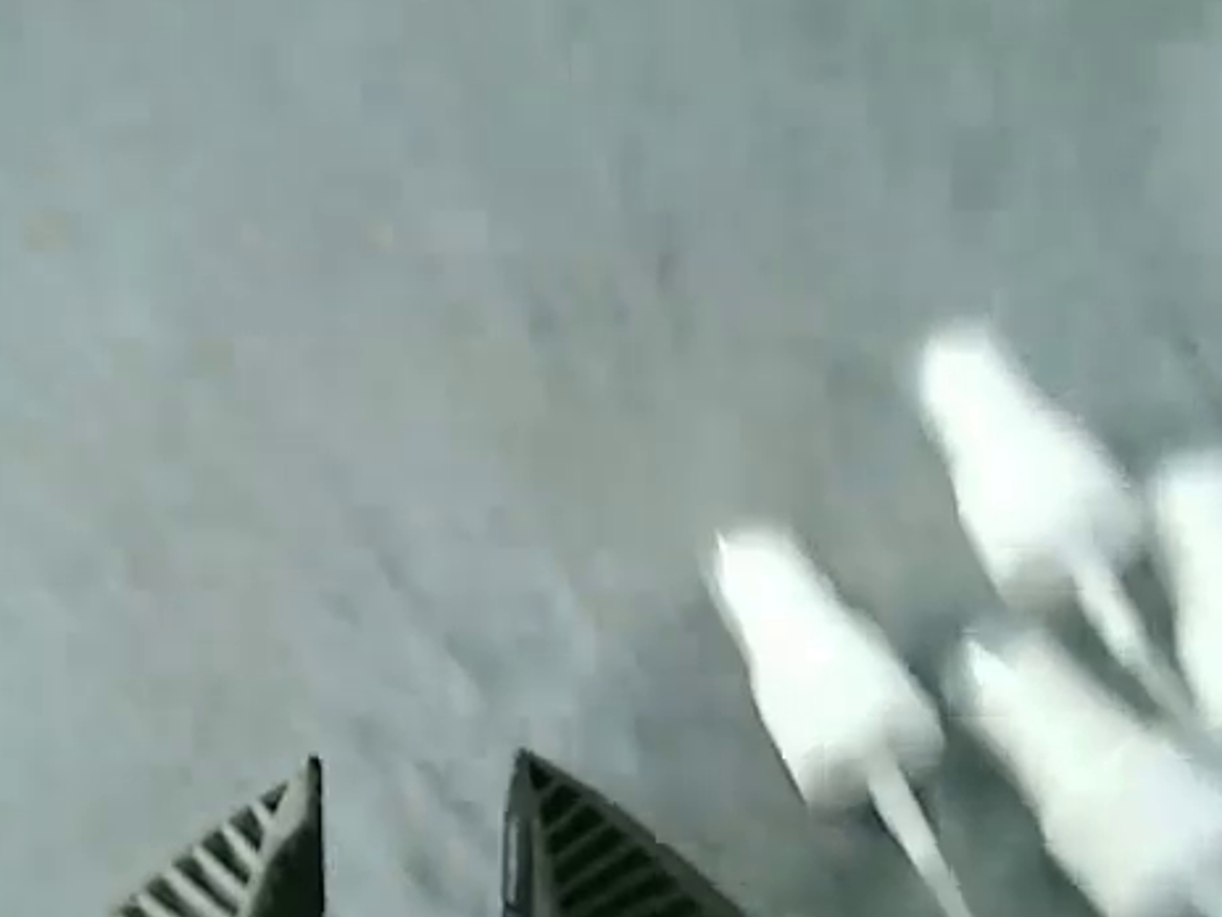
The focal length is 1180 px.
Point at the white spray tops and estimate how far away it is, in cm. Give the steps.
Position in the image: (820, 673)
Opposite edges: (755, 528), (871, 761)
Size in pixels = √((871 − 755)² + (761 − 528)²) = 260 px
Actual size ≈ 4.2 cm
Depth = focal length × actual size ÷ size in pixels = 1180 × 4.2 ÷ 260 = 19.1 cm
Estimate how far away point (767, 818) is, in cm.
17.5
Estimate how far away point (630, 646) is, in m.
0.192
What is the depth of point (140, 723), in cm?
21.4
